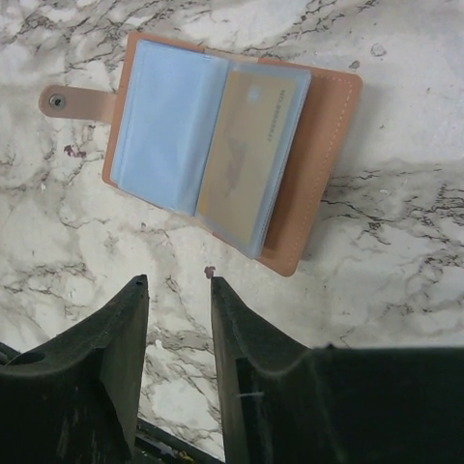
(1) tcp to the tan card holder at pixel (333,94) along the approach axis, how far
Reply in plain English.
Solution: Around 7.7 cm forward.
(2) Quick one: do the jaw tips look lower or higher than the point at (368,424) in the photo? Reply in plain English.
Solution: In the photo, the jaw tips appear higher than the point at (368,424).
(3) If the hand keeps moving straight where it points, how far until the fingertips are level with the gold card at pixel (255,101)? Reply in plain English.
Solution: 9.5 cm from the fingertips.
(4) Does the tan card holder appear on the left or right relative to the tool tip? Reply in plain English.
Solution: I'm going with right.
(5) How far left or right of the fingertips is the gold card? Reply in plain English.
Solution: 3.8 cm right.
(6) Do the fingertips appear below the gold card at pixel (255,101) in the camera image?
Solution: Yes.
